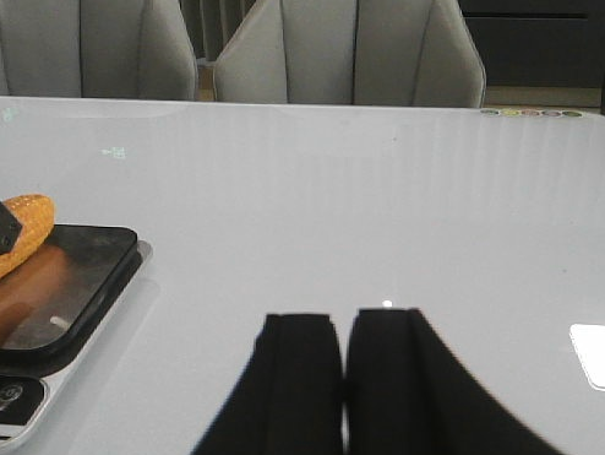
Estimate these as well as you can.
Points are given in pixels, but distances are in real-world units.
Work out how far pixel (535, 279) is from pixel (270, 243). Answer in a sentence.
The 3D distance between pixel (535, 279) and pixel (270, 243) comes to 21.9 cm.

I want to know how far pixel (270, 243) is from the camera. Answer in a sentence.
Along the camera's viewing axis, pixel (270, 243) is 52.4 cm out.

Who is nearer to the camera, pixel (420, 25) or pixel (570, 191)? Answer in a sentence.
Out of pixel (420, 25) and pixel (570, 191), closest to the camera is pixel (570, 191).

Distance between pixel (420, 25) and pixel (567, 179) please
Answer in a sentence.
Measured in 3D, the distance from pixel (420, 25) to pixel (567, 179) is 54.2 cm.

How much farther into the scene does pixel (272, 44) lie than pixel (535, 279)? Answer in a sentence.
Compared with pixel (535, 279), pixel (272, 44) is farther from the lens by 64.2 cm.

